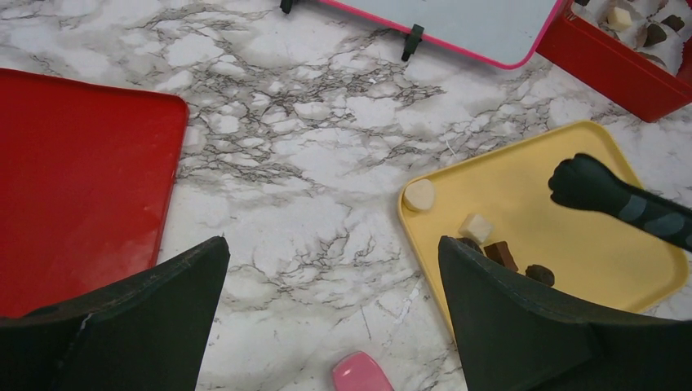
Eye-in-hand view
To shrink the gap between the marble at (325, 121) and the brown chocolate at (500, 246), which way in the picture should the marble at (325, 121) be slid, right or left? right
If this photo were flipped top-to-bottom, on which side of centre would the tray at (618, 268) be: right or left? right
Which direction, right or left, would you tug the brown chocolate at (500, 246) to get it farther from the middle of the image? right
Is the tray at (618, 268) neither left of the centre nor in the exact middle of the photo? yes
